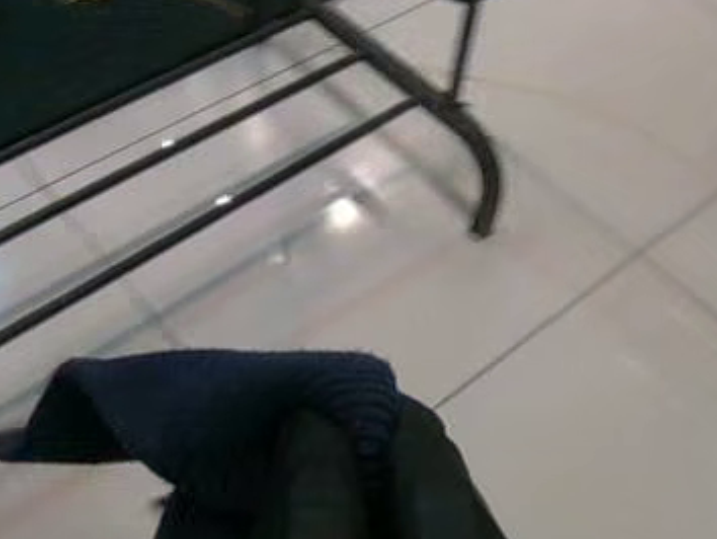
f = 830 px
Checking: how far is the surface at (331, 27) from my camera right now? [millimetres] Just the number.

1059

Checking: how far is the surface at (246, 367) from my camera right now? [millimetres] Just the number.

101

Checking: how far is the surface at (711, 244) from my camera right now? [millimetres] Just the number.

1086

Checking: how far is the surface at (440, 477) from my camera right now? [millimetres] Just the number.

79

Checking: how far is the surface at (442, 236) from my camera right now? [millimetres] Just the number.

1024

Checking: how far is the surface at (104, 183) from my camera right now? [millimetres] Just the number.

949

